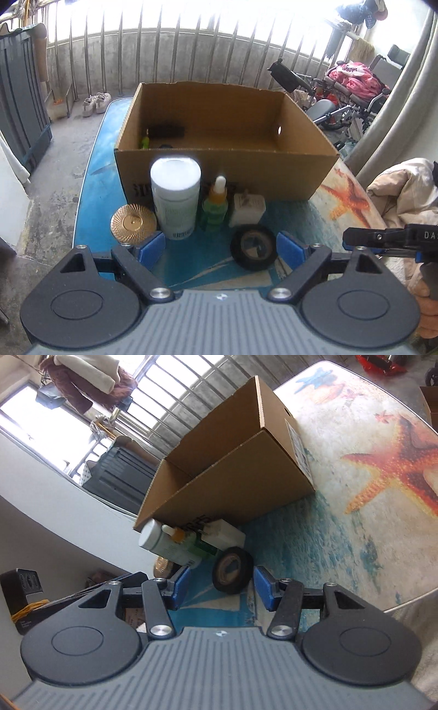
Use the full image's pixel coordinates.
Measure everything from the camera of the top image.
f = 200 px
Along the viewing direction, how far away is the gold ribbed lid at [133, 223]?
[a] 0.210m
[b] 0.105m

a

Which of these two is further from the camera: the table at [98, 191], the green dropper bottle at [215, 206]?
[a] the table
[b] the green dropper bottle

a

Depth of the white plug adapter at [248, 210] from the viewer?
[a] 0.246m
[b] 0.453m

a

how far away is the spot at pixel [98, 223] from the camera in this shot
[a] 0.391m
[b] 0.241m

b

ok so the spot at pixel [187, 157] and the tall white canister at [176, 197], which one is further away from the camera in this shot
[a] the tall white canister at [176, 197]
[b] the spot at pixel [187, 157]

b

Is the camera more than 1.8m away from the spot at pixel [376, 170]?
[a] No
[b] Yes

a

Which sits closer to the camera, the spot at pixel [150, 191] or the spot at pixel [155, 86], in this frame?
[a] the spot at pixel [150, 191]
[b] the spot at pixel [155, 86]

a

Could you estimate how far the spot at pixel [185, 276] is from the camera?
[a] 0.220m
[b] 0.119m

a

